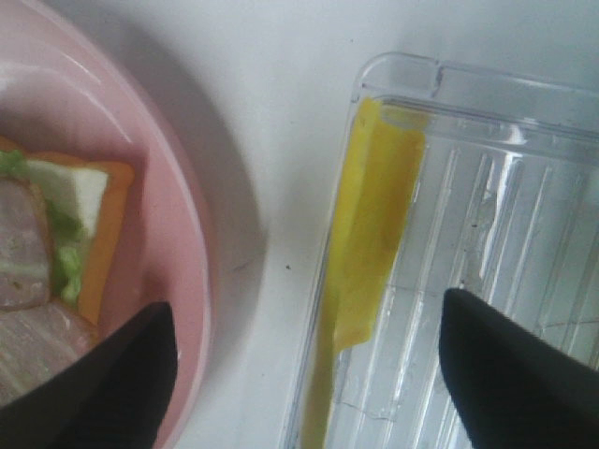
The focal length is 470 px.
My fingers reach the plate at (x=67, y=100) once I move 8 centimeters to the left, 5 centimeters up and 7 centimeters forward.
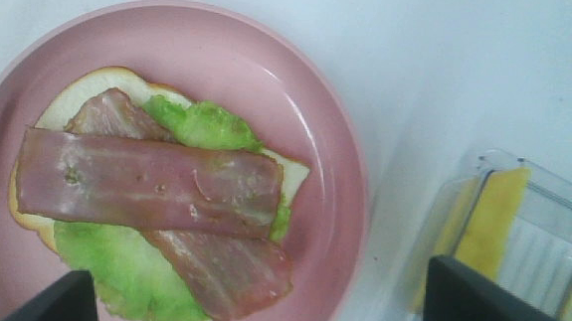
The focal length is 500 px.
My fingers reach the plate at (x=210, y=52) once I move 2 centimeters to the left, 4 centimeters up and 18 centimeters forward.
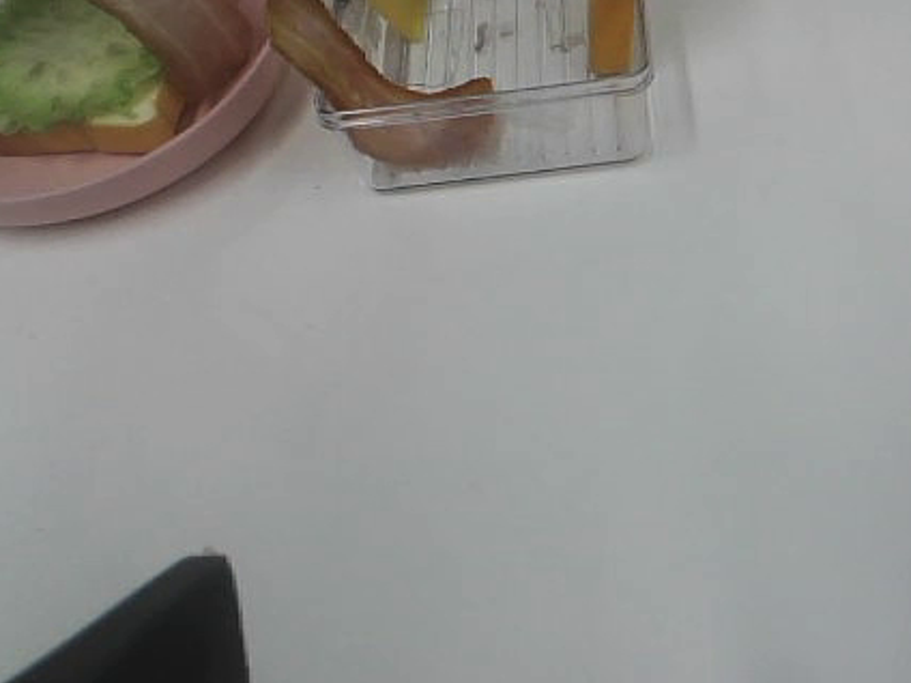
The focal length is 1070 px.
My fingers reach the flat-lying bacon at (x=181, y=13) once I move 17 centimeters to the left, 4 centimeters up and 39 centimeters forward.
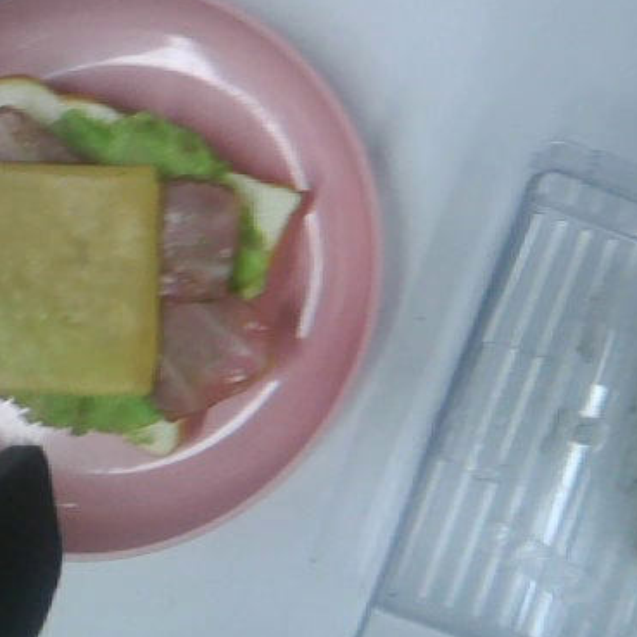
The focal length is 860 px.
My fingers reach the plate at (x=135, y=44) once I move 8 centimeters to the left, 3 centimeters up and 24 centimeters forward.
